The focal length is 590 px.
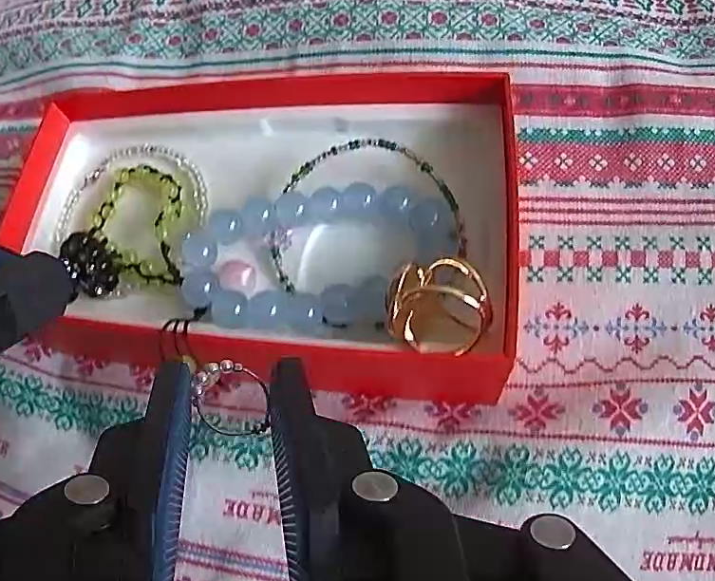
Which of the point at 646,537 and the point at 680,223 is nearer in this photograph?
the point at 646,537

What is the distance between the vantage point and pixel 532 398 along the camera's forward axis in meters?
0.19

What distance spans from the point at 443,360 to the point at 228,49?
191 mm

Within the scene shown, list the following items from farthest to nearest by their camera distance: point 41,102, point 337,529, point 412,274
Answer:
1. point 41,102
2. point 412,274
3. point 337,529

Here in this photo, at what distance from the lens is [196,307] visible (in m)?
0.18

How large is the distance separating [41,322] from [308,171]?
0.317 ft

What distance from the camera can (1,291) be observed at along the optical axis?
12.8 cm

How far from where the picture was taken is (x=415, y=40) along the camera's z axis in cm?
23.6

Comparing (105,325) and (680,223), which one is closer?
(105,325)

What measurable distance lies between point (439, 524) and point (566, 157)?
18.3 centimetres

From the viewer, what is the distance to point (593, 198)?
21.4cm

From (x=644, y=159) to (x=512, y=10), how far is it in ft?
0.29

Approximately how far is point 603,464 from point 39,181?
0.23 metres

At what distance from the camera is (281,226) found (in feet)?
0.61

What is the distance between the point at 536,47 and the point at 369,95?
9.0cm

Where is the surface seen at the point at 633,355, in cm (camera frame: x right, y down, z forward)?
(9.8, 2.4, 18.8)

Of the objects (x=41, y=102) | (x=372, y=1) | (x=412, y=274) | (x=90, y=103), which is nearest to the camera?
(x=412, y=274)

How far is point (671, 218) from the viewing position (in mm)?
203

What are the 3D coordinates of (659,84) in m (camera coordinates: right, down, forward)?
(0.132, -0.081, 0.213)

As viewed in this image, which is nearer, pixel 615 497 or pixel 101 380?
pixel 615 497

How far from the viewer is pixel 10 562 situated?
6.0 cm

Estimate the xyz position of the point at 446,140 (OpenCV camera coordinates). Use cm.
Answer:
(3.0, -4.8, 18.5)

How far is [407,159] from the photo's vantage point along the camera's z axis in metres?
0.19
